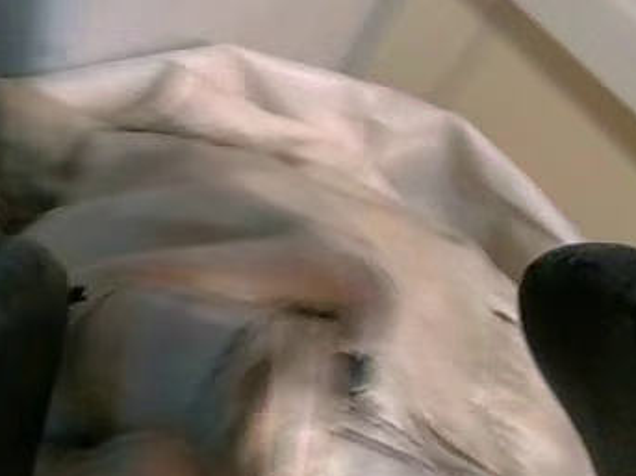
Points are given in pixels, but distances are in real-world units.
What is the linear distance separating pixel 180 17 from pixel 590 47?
0.661ft

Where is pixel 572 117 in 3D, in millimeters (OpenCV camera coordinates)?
(126, -61, 388)

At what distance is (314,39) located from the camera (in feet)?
1.248

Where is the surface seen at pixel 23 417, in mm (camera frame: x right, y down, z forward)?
(-33, 20, 81)

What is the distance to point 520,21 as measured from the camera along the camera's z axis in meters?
0.381

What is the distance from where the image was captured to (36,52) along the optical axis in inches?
10.22

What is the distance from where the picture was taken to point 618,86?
0.368 meters

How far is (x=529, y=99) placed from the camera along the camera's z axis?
39.3 cm

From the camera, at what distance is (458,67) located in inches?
15.99

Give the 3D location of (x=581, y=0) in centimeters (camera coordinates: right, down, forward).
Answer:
(12.6, -11.5, 37.3)

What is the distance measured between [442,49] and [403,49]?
0.96 inches

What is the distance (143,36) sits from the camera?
281 mm

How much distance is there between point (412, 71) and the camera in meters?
0.427

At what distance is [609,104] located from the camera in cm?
37.8
